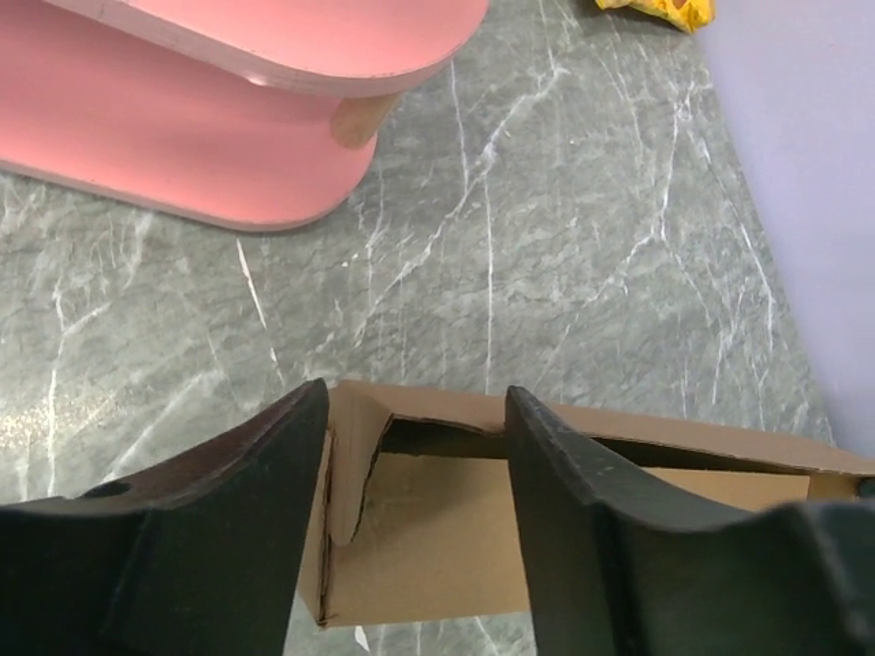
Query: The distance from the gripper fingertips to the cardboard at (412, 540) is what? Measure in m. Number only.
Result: 0.068
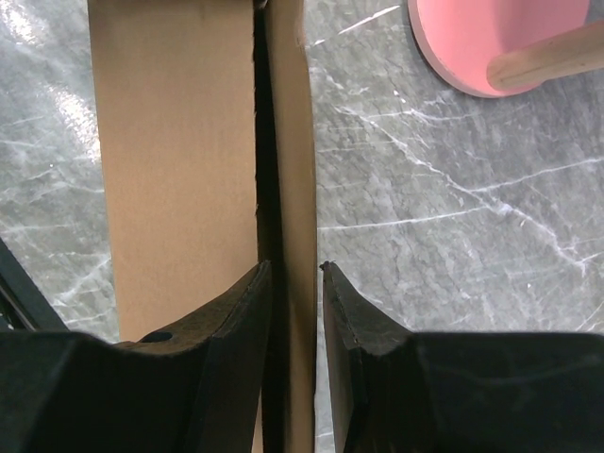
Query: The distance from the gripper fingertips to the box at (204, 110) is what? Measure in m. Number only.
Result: 0.071
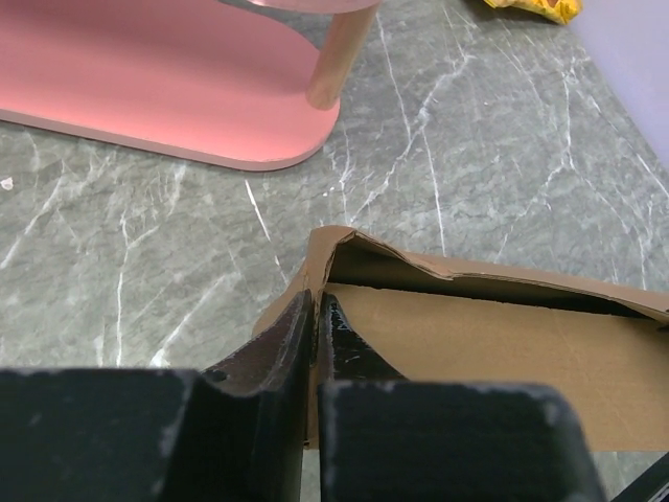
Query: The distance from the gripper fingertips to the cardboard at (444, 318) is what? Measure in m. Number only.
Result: 0.058
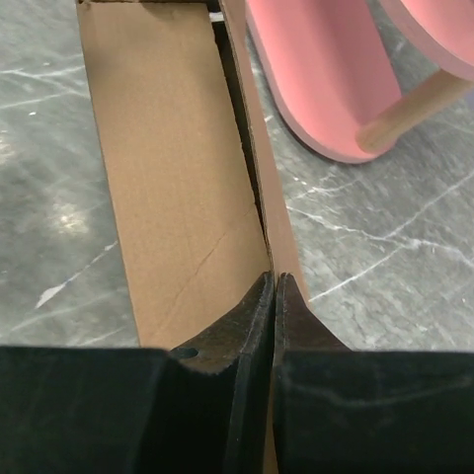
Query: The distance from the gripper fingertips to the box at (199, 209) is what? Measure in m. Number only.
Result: 0.052
